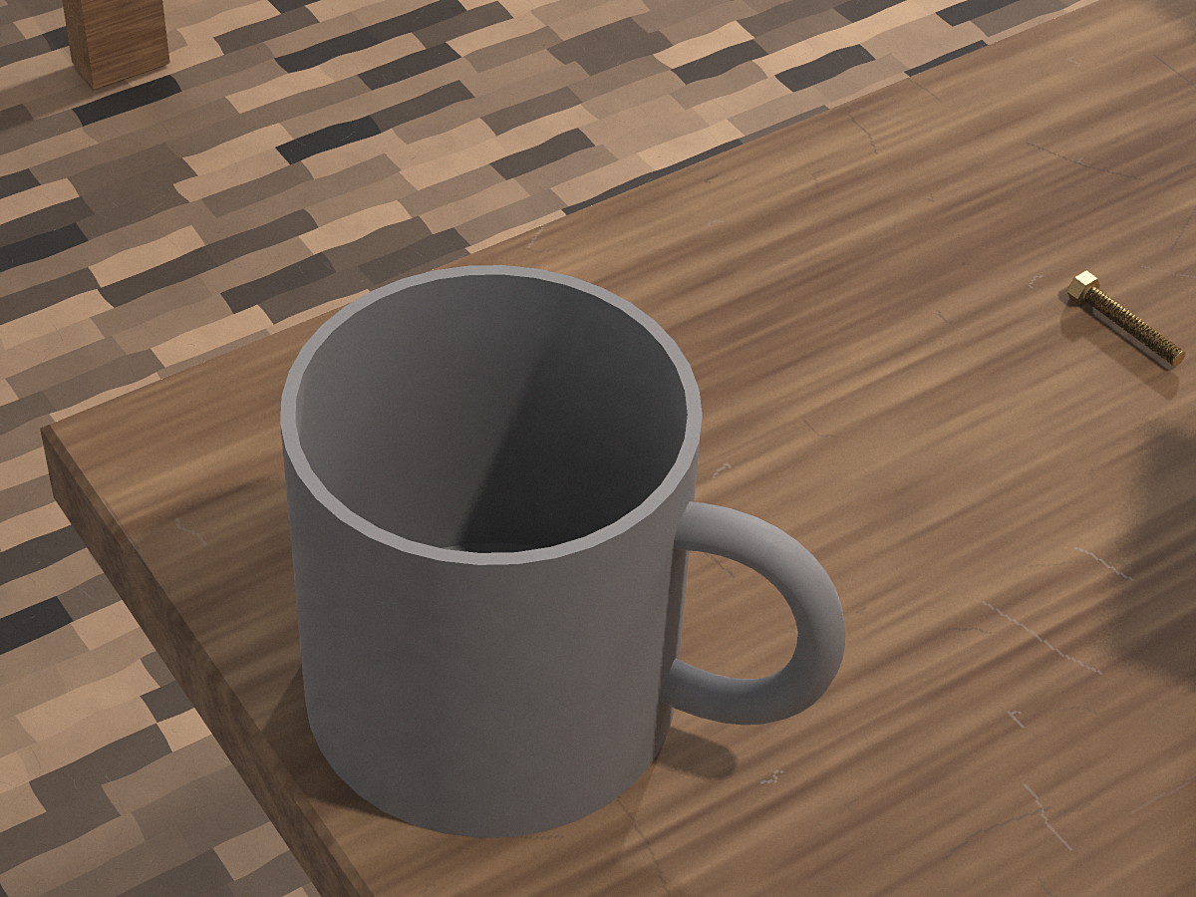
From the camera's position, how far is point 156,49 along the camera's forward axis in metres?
1.964

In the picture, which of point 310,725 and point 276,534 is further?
point 276,534

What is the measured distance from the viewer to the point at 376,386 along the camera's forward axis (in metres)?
0.516

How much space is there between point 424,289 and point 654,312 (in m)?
0.138

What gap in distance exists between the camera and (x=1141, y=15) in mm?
733

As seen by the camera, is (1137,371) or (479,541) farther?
(1137,371)

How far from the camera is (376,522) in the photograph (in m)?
0.546

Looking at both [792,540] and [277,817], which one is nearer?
[792,540]

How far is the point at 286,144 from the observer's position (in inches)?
75.55

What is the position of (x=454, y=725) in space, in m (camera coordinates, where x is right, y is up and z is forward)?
(-0.029, -0.057, 0.486)

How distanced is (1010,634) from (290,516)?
0.179m

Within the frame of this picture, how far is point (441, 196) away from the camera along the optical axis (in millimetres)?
1880

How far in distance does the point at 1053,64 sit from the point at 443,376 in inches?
10.82

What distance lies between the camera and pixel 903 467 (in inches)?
23.45

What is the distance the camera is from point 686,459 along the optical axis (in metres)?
0.470

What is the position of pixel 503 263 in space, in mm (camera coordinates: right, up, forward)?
(-26, 50, 643)

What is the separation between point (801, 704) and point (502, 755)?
64mm
